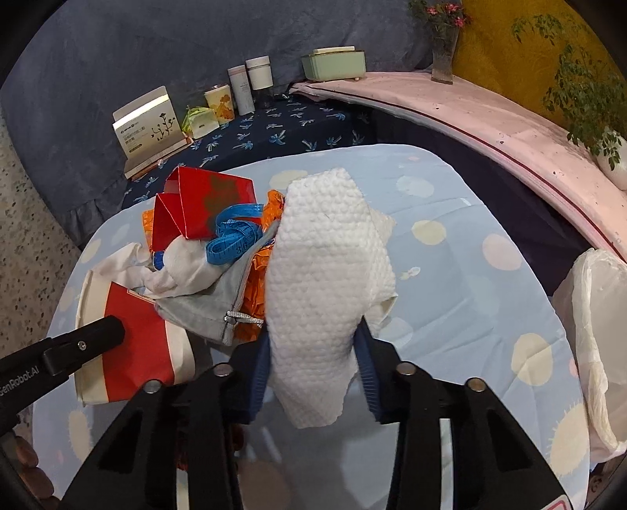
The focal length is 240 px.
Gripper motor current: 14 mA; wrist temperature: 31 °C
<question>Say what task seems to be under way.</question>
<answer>The gripper seems to be picking up items from a cluttered table, perhaps to tidy it.</answer>
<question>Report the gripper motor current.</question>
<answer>The gripper motor current is 14 mA.</answer>
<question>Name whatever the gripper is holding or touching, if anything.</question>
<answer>a white textured cloth or paper towel</answer>
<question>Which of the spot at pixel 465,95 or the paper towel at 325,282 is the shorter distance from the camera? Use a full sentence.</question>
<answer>Between the paper towel at 325,282 and the spot at pixel 465,95, the nearer to the camera turns out to be the paper towel at 325,282.</answer>
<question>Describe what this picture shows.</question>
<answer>A black two-jaw gripper is at a white textured sheet above a round table with a pale blue dotted cover, beside a pile of crumpled items and a red and cream container, with a lined bin to the right and boxes and plants behind.</answer>
